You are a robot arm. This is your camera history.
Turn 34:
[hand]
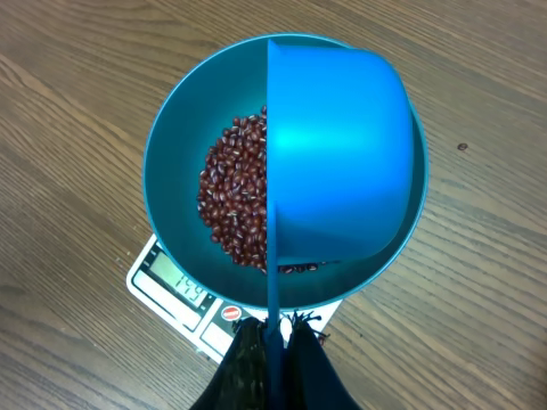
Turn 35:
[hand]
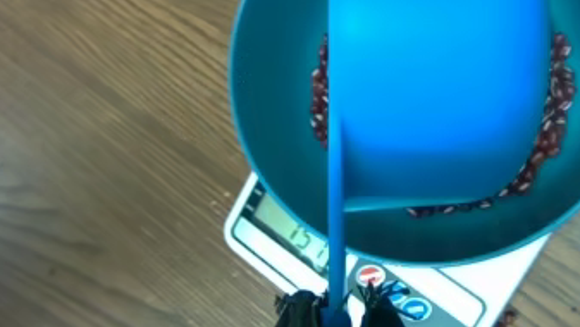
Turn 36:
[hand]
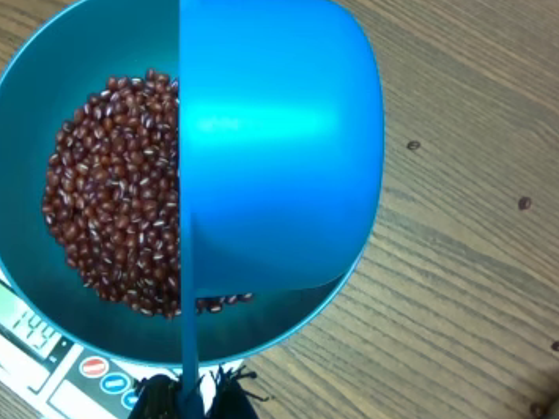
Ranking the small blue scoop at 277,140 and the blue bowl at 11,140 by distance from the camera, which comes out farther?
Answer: blue bowl
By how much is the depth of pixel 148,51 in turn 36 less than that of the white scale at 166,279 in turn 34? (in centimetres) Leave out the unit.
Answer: 4.4
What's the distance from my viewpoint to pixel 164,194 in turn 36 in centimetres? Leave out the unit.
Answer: 25.0
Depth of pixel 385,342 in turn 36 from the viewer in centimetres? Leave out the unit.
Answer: 31.2
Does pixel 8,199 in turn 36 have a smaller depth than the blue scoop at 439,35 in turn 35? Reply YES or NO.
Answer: NO
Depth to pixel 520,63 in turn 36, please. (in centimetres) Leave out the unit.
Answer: 35.9
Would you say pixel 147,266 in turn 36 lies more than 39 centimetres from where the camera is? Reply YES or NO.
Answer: NO
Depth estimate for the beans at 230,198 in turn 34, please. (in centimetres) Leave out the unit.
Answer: 26.4
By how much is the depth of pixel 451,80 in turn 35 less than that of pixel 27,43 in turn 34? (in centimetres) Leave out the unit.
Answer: 28.9
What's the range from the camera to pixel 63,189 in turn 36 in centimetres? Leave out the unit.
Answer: 24.2
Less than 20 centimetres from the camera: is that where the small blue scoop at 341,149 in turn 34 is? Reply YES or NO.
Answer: YES
